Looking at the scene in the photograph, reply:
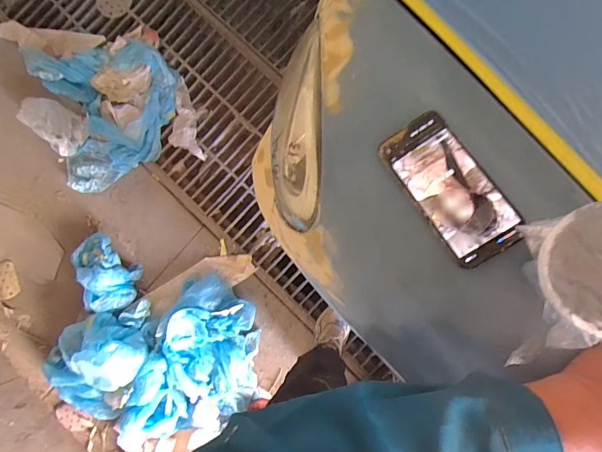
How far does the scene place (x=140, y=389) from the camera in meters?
1.25

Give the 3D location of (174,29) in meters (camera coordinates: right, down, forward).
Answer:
(-0.481, -0.748, 1.439)

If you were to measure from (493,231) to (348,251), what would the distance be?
0.15m

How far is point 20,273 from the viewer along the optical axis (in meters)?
1.50

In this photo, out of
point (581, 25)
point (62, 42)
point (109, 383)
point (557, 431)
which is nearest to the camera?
point (557, 431)

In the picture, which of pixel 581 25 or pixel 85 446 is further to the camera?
pixel 85 446

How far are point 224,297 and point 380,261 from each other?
1001mm

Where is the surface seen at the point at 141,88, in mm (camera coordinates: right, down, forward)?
(-588, -506, 1395)

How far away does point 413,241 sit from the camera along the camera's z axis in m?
0.41

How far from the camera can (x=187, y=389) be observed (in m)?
1.30

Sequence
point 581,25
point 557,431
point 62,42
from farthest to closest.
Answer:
1. point 62,42
2. point 581,25
3. point 557,431

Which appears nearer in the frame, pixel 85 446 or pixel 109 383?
pixel 109 383

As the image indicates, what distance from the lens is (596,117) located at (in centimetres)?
37.1

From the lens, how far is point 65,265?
147.7 cm

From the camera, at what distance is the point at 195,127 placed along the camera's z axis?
140.9 centimetres

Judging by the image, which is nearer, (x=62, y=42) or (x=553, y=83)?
(x=553, y=83)

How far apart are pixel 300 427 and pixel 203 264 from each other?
1.16 meters

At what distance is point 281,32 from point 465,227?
4.181 ft

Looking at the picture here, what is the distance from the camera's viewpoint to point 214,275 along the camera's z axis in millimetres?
1344

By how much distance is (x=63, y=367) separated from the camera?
1372 millimetres

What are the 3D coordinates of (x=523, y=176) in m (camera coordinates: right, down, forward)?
(0.223, -0.050, 0.385)

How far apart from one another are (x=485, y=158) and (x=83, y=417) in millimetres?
1613

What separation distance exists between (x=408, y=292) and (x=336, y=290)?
0.12m
